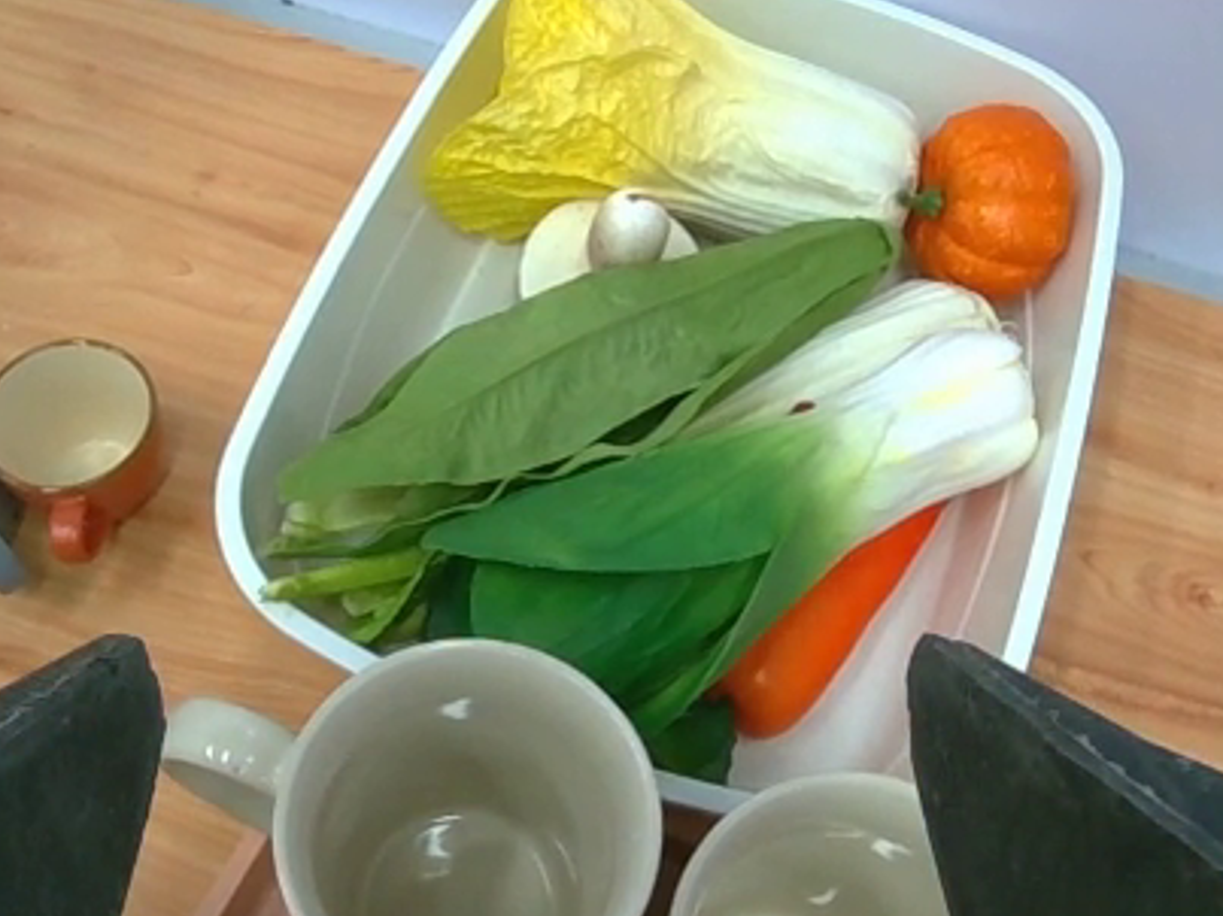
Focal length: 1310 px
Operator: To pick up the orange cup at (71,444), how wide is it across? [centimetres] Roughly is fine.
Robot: roughly 6 cm
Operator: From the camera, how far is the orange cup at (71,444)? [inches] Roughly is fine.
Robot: Estimated at 18 in.
